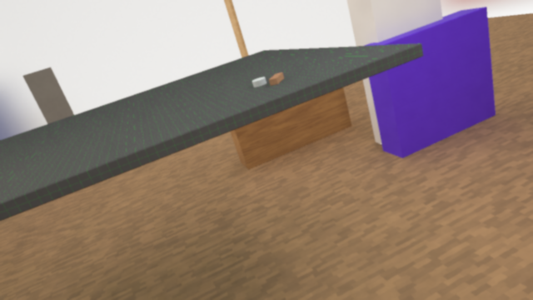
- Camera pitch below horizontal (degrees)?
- About 20 deg
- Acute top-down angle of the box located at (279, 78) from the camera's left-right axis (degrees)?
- About 71 deg
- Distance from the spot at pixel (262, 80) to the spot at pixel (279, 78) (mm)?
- About 53 mm
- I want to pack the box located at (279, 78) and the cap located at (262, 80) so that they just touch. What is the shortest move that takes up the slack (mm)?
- About 27 mm
